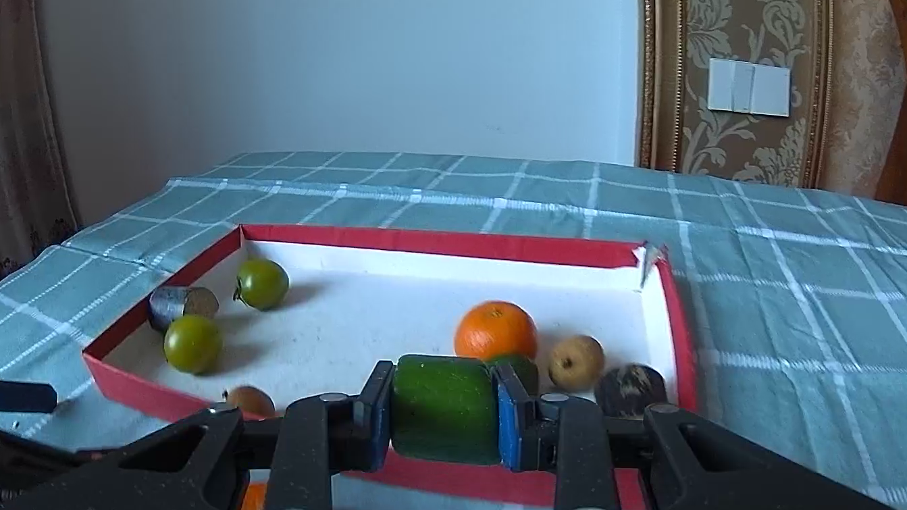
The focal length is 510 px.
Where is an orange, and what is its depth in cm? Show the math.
Position in the image: (494, 328)
Endpoints: (456, 332), (535, 328)
Size in pixels = sqrt((535 - 456)^2 + (332 - 328)^2) = 79 px
Real size: about 4.1 cm
Depth = focal length * real size / size in pixels = 510 * 4.1 / 79 = 26.5 cm
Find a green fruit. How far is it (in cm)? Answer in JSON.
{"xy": [194, 340], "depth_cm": 25.9}
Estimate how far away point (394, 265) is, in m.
0.37
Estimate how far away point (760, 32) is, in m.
0.69
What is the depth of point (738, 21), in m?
0.69
